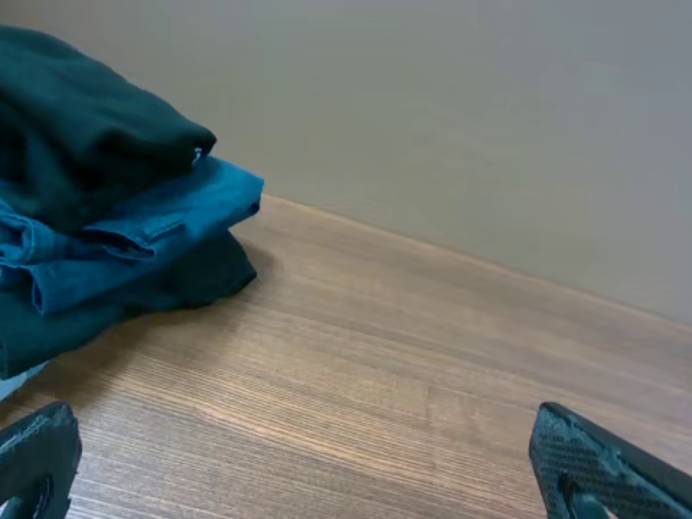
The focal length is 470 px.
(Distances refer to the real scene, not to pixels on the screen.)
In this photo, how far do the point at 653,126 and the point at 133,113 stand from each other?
548 mm

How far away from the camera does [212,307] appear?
15.24 inches

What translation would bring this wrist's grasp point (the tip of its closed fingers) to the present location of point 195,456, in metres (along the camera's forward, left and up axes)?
(0.172, 0.080, -0.081)

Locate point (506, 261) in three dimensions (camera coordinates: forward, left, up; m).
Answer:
(0.646, -0.213, -0.003)

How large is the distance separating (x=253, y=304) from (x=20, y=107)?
0.751 feet

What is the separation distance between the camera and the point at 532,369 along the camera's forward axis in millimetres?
454

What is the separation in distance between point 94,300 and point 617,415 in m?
0.438

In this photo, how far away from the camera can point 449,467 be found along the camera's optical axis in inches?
12.61

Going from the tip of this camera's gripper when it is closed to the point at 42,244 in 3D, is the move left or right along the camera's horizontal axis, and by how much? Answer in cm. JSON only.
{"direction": "left", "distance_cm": 15.8}

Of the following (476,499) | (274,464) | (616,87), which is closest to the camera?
(274,464)

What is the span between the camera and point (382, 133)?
22.81 inches

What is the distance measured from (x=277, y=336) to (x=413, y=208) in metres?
0.308

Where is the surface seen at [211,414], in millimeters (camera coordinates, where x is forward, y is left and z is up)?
(295, 87, -100)

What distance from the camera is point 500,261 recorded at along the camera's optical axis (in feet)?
2.121

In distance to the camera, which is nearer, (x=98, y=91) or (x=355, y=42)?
(x=98, y=91)

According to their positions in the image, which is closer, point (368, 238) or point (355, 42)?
point (355, 42)

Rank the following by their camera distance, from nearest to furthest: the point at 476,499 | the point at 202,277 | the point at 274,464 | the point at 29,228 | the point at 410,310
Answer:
the point at 29,228, the point at 274,464, the point at 476,499, the point at 202,277, the point at 410,310

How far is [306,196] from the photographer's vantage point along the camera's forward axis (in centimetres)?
62.9

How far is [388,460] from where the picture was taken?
309 millimetres

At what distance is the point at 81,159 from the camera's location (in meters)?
0.244

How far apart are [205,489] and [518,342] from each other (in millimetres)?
347

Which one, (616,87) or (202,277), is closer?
(202,277)

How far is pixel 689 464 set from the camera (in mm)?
403

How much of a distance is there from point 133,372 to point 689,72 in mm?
614

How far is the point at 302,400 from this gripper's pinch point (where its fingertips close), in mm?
246

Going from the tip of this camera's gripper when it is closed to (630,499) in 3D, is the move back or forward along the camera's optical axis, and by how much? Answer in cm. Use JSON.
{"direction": "back", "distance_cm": 2.4}

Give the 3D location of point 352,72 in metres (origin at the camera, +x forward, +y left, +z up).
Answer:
(0.549, -0.006, 0.218)
